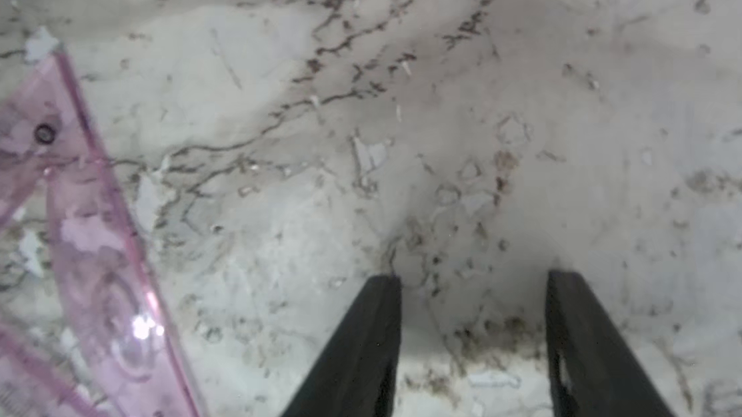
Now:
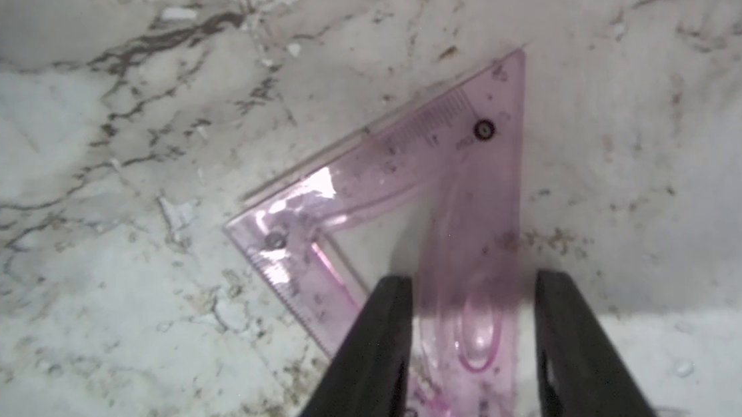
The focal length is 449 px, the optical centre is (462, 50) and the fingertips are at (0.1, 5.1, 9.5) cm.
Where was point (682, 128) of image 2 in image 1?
out of view
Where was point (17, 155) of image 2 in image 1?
[218, 92]
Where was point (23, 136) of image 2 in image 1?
[228, 72]
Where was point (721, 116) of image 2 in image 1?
out of view
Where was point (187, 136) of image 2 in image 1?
[391, 72]
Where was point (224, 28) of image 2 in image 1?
out of view
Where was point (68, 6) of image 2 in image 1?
out of view
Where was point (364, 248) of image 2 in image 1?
[552, 192]
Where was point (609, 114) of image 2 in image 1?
out of view
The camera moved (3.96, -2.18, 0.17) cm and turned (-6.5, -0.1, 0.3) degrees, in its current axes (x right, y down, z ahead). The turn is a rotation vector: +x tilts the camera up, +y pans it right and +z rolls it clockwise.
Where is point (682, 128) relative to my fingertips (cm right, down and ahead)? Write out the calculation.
In image 1: out of view, so can't triangulate
Depth by eye ~ 8.6 cm
Right of the camera = (x - centre x) * depth / focal length = (682 - 462) * 8.6 / 449 = 4.2 cm
Down from the camera = (y - centre y) * depth / focal length = (128 - 50) * 8.6 / 449 = 1.5 cm
Offset = (right, down, depth) - fingertips = (4.2, 1.5, 8.6) - (0.1, 5.1, 9.5) = (4.1, -3.6, -0.9) cm
Between the fingers? no
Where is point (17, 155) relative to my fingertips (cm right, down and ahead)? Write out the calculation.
In image 1: (218, 92)
Lens distortion: small
Corrected for the turn = (218, 92) rotated by (6.5, 0.1, -0.3) degrees = (220, 42)
Parallax in x = 220 - 17 = 203 px
Pixels from centre = 220 - 462 = -242 px
Depth = (focal length * move right - pixels from centre * move ahead) / parallax = (449 * 3.96 - (-242) * 0.17) / 203 = (1778.04 - (-41.14)) / 203 = 1819.18 / 203 = 9.0 cm
Right of the camera = (x - centre x) * depth / focal length = (17 - 462) * 9.0 / 449 = -8.9 cm
Down from the camera = (y - centre y) * depth / focal length = (155 - 50) * 9.0 / 449 = 2.1 cm
Offset = (right, down, depth) - fingertips = (-8.9, 2.1, 9.0) - (0.1, 5.1, 9.5) = (-9.0, -3.0, -0.5) cm
Between the fingers? no
